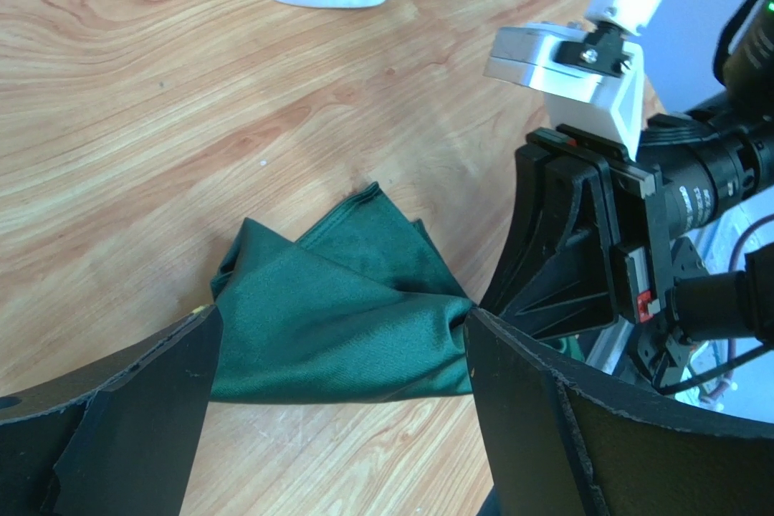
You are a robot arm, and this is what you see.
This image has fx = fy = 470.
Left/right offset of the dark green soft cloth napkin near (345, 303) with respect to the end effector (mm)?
1 millimeter right
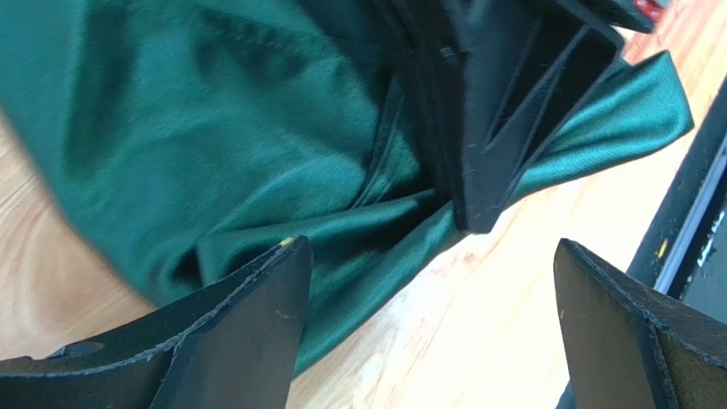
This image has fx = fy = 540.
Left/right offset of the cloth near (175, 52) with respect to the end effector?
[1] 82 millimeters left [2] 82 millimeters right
1
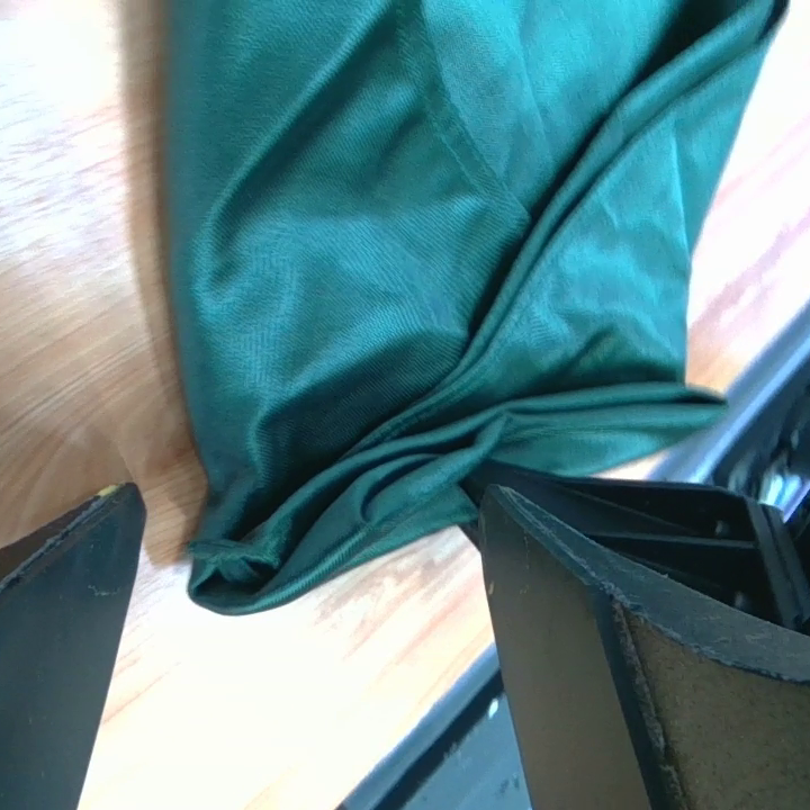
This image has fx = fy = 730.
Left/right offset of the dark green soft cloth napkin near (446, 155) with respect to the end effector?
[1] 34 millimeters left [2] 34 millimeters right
2
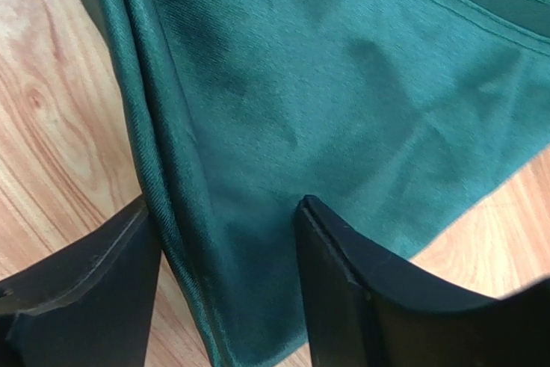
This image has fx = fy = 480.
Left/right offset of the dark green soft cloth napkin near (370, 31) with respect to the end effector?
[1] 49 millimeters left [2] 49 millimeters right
2
